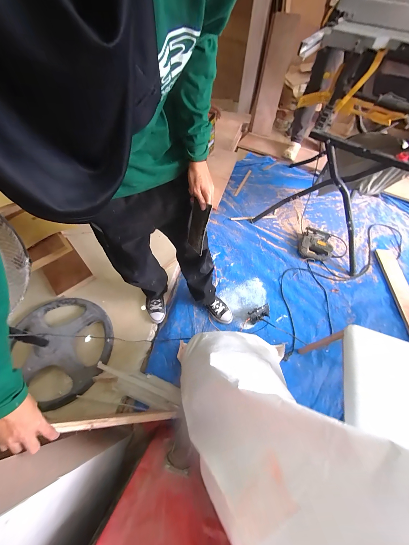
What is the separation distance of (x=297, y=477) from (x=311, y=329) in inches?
29.89

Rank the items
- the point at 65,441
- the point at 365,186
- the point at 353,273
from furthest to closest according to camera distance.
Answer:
1. the point at 353,273
2. the point at 365,186
3. the point at 65,441

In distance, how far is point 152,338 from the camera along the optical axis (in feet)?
3.378

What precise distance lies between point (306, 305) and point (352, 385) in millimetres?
582

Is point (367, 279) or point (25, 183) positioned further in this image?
point (367, 279)

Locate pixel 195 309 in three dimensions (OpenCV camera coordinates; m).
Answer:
(-0.048, 0.195, 1.082)

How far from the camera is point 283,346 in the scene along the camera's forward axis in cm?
98.8

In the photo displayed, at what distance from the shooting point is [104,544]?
377 mm

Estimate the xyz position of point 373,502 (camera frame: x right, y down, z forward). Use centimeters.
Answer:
(27.2, 37.1, 33.2)

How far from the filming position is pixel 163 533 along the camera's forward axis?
43.1 cm

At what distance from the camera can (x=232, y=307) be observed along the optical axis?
1.106m

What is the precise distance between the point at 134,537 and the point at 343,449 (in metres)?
0.441

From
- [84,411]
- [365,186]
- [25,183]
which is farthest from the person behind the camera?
[365,186]

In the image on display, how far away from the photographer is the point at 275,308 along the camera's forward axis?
3.667 ft

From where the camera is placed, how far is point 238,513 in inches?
15.54

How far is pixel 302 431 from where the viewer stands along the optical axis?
44.1 cm

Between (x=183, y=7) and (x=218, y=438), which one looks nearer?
(x=183, y=7)

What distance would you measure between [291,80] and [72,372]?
8.804ft

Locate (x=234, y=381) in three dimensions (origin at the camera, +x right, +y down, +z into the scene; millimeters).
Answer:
(75, 275, 518)

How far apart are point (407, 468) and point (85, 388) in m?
1.012

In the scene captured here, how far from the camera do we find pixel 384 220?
1518 millimetres

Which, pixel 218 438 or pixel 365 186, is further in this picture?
pixel 365 186

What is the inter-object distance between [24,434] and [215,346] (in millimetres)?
509
